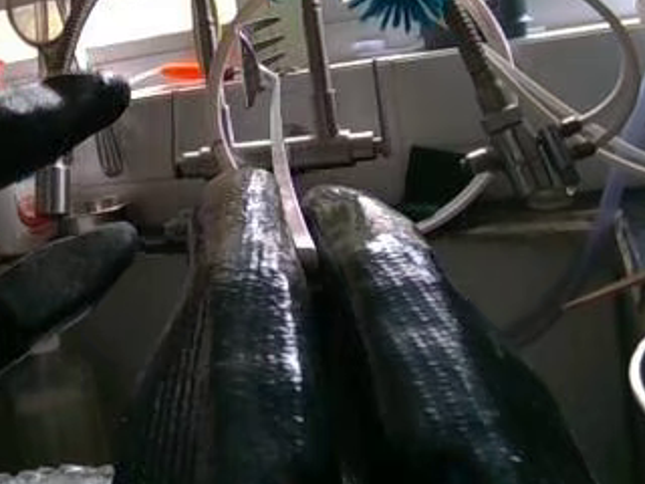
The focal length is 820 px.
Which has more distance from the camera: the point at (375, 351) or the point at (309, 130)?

point at (309, 130)

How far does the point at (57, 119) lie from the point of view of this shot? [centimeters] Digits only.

20.9

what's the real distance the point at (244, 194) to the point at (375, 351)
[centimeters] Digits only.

3.1

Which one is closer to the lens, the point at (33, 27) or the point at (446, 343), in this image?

point at (446, 343)

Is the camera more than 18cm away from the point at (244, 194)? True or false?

false

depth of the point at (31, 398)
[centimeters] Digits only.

71.2

